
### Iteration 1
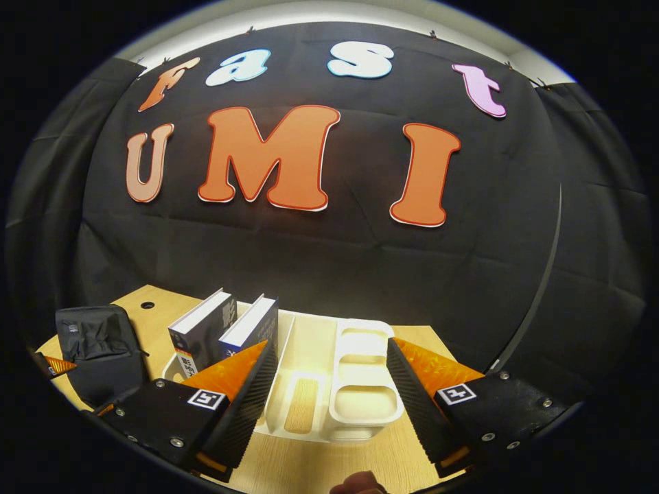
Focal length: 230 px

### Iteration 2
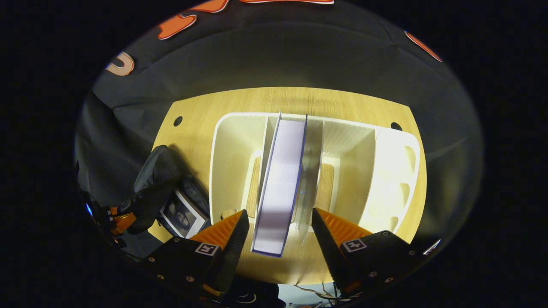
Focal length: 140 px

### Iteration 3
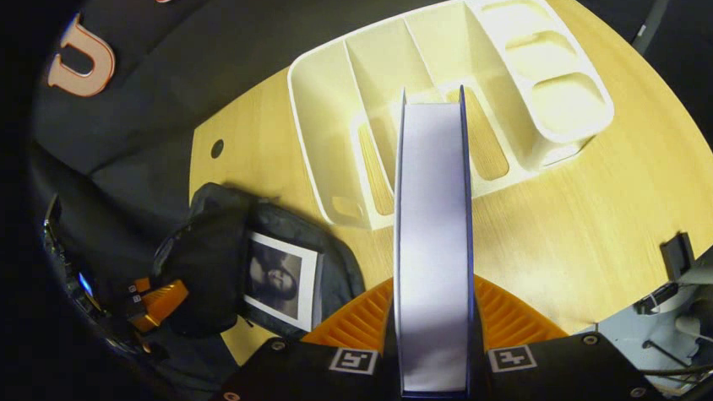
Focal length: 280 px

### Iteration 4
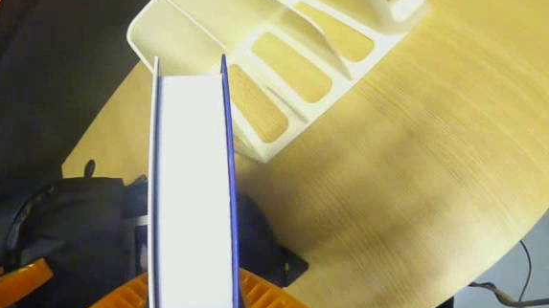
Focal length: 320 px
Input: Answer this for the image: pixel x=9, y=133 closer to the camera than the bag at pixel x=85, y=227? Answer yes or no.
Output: no
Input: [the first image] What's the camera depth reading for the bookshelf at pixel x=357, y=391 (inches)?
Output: Estimated at 8.9 inches.
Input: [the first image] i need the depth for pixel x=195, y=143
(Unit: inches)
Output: The depth is 18.5 inches.
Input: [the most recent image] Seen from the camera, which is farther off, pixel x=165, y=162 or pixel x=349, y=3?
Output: Pixel x=349, y=3 sits farther back.
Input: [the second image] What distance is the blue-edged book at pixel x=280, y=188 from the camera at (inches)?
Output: The blue-edged book at pixel x=280, y=188 sits about 4.5 inches away.
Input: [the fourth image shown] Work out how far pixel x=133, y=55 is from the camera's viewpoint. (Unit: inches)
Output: That's 25.2 inches.
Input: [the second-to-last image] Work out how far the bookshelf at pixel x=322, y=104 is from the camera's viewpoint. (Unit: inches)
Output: About 15.0 inches from the camera.
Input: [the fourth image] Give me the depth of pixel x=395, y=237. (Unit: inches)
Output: Approximately 11.8 inches.
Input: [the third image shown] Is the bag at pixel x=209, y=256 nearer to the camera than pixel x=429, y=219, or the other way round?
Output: The nearer one is pixel x=429, y=219.
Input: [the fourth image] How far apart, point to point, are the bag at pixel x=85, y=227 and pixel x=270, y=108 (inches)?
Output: About 11.6 inches, straight-line.
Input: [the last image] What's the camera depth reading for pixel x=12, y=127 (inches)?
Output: 21.5 inches or so.
